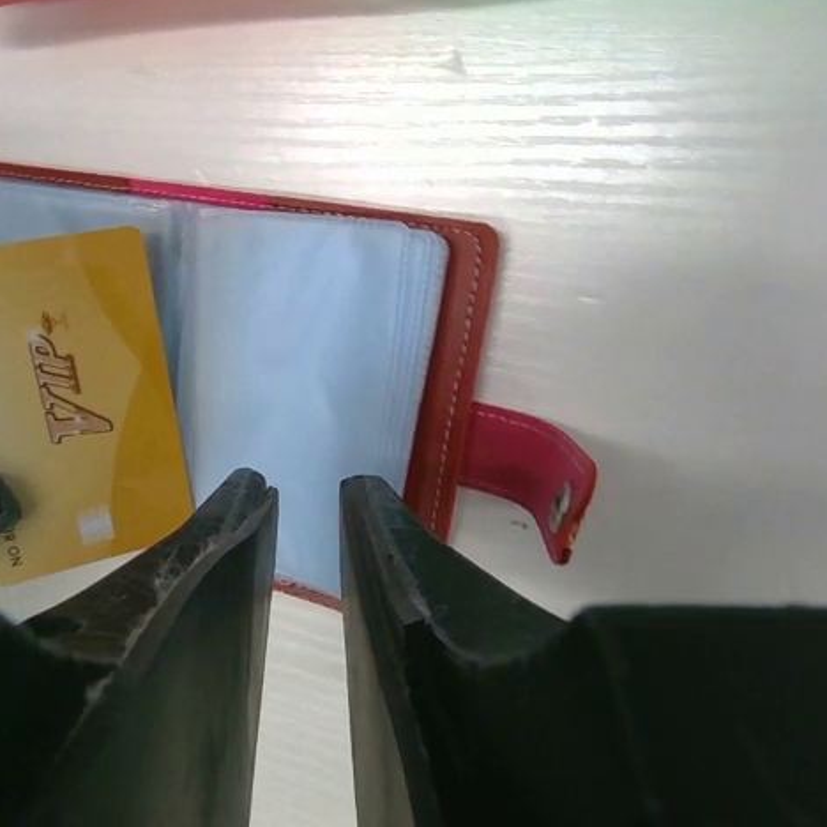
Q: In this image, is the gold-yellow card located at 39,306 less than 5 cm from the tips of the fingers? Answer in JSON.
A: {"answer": false}
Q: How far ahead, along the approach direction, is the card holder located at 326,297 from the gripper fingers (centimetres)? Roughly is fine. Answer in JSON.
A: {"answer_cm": 6}
